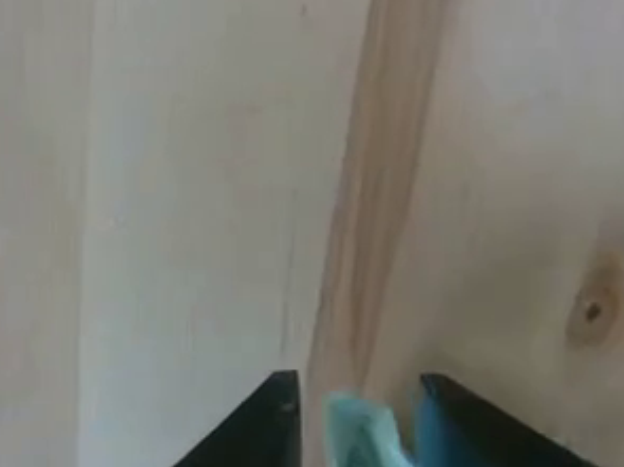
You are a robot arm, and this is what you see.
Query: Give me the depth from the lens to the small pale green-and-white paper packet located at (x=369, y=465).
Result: 5.0 inches
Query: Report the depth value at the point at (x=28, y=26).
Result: 4.4 inches
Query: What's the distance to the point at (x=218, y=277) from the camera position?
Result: 4.8 inches
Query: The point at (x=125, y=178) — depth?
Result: 4.7 inches
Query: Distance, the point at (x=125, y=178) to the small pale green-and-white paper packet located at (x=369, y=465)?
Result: 2.7 inches
